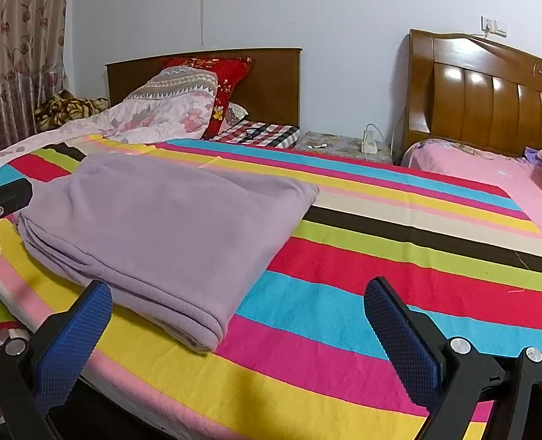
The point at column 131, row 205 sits 293 millimeters from the camera.
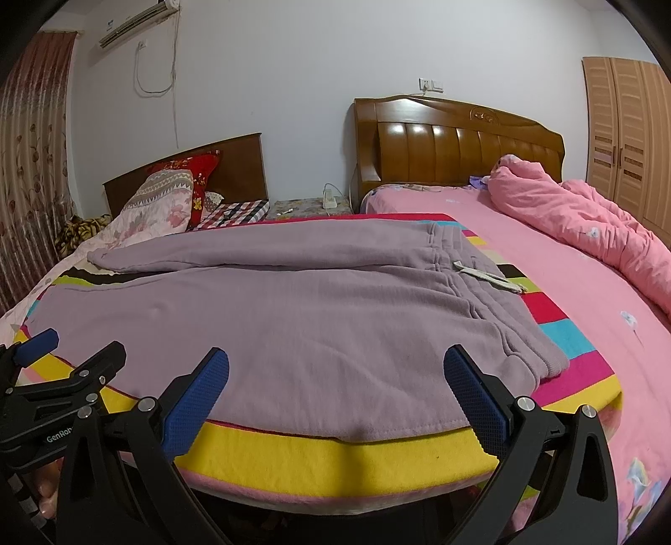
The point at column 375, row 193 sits 1330 millimeters from the camera.
